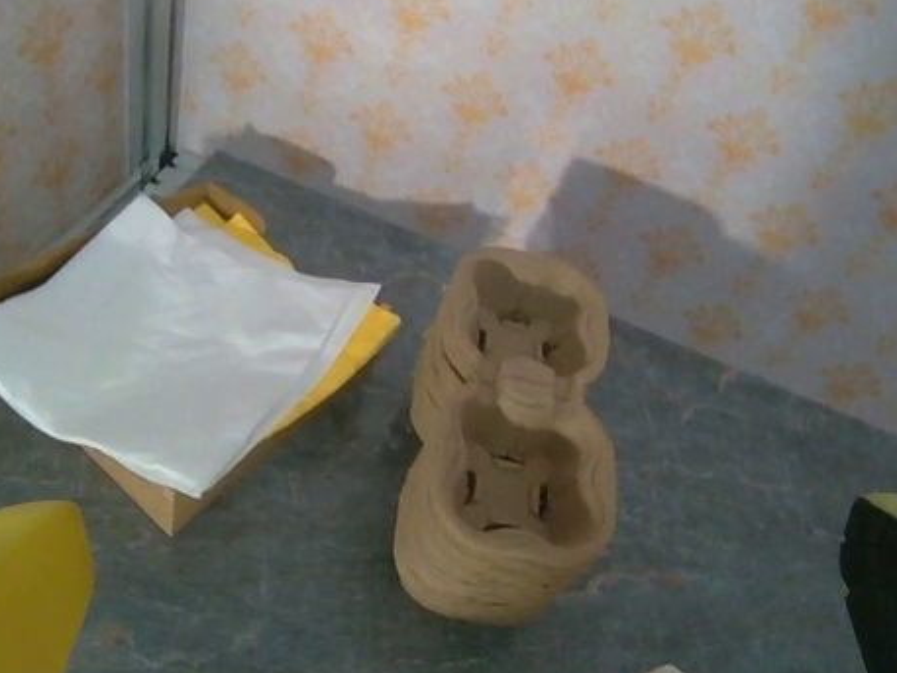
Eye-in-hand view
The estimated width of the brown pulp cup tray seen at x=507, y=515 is 11 centimetres.
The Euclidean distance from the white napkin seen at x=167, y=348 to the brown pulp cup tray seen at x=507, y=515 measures 26 centimetres.
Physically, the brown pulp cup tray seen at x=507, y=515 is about 15 centimetres in length.
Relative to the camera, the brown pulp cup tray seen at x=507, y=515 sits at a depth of 45 centimetres.
